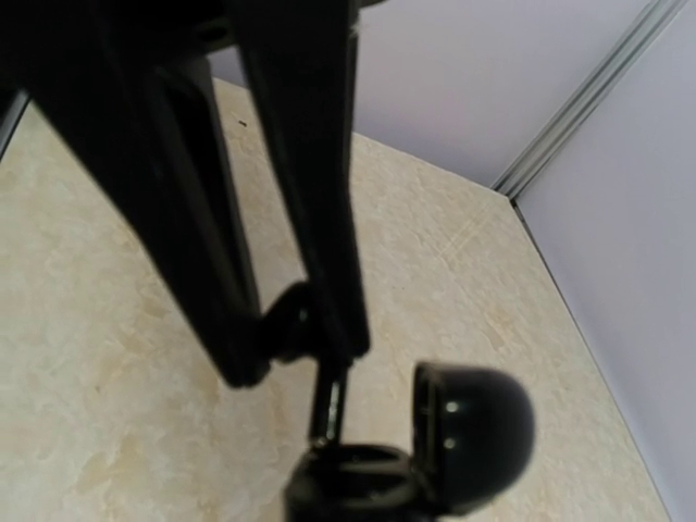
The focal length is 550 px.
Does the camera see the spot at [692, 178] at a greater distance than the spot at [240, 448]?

yep

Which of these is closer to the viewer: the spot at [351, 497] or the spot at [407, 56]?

spot at [351, 497]

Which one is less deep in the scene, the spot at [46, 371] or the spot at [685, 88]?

spot at [46, 371]

